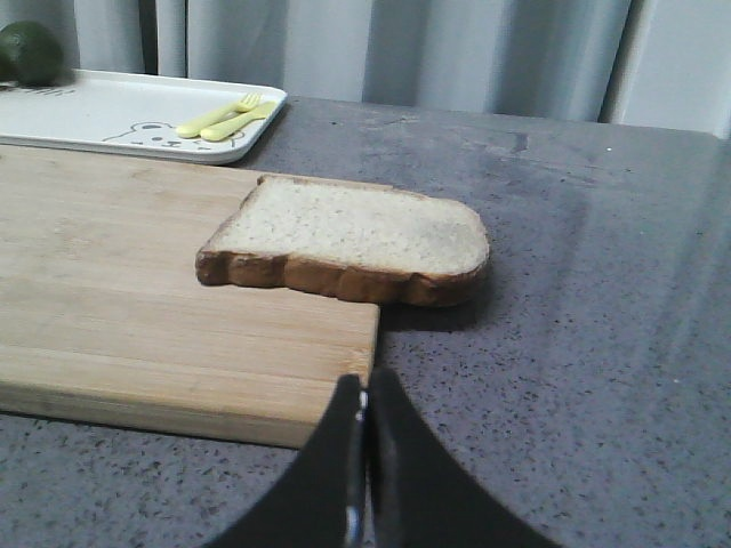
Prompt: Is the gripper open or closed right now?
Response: Closed

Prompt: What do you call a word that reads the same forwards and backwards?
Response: A palindrome

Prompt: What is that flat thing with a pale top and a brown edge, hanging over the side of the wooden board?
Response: A slice of bread

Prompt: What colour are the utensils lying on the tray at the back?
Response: The utensils are pale yellow.

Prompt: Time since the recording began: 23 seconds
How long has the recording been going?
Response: 23 seconds

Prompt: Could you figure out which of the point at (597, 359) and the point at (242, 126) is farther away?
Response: point at (242, 126)

